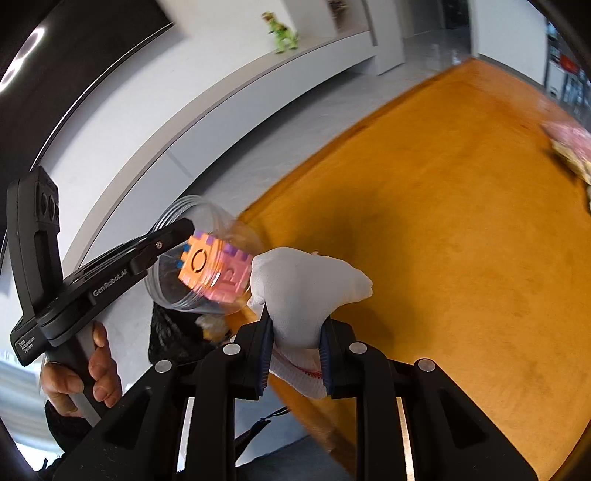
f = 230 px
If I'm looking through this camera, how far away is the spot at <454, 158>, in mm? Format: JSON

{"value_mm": 179}

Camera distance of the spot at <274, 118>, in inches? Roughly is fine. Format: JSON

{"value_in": 43}

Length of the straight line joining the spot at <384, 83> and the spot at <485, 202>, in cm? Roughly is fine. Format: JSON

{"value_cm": 126}

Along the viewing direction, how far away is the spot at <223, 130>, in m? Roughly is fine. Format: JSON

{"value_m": 0.75}

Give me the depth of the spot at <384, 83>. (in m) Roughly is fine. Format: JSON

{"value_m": 0.97}

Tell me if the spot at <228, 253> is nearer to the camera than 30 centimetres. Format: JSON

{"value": true}

